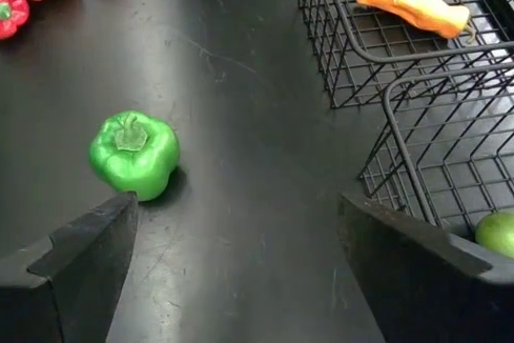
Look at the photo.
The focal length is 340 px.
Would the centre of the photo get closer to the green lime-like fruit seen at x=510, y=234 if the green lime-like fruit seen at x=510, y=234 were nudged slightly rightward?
No.

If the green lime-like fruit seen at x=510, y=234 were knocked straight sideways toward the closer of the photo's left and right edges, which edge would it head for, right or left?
Right.

